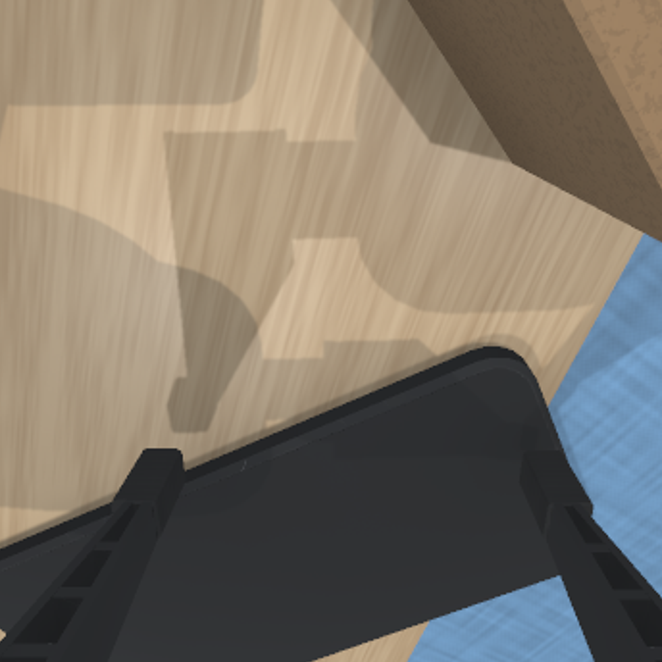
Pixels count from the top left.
fingertip offset to pixel (351, 295): left by 0 centimeters, up by 4 centimeters, forward by 1 centimeter
sideways alignment to pixel (185, 241): left by 3 centimeters
TCP to pixel (185, 241) along tool axis: 1 centimeter
Image up/down needed from the gripper's centerline for the phone at (326, 528): down
